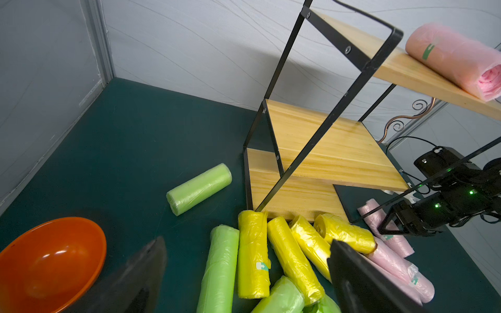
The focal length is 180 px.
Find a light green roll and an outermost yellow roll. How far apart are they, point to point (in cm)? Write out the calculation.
Light green roll: at (202, 186), depth ~ 36.6 cm
Outermost yellow roll: at (294, 263), depth ~ 31.6 cm
Offset in the image plane ~ 21.6 cm
Depth offset = 36.6 - 31.6 = 5.0 cm
Straight-line distance = sqrt(offset in the image plane**2 + depth offset**2) = sqrt(21.6**2 + 5.0**2) = 22.2 cm
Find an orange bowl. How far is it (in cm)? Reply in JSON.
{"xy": [53, 261], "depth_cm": 24.6}
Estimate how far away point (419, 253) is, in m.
0.485
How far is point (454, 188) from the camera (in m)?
0.333
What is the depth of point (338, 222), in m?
0.400
